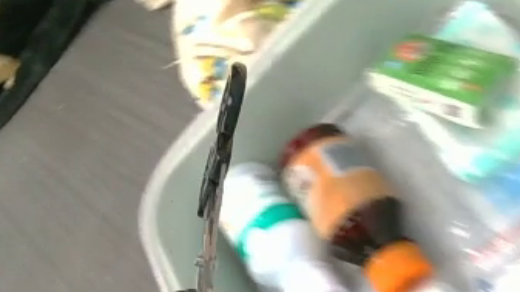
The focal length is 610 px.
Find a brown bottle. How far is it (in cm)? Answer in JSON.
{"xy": [351, 204], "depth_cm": 30.0}
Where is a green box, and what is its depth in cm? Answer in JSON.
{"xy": [454, 81], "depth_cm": 27.9}
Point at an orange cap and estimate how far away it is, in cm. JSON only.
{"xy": [398, 266], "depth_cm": 28.7}
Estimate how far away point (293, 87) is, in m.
0.338
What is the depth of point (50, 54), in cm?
62.0
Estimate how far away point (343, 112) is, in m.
0.365
